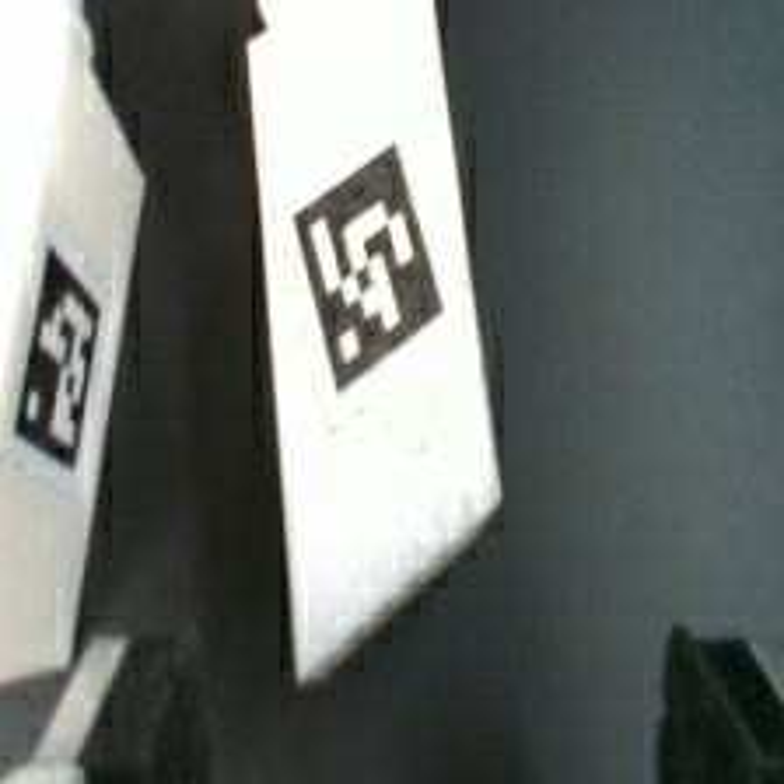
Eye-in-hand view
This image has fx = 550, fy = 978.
narrower than 43 mm, the square black-and-white tag at (x=372, y=274)? Yes or no? yes
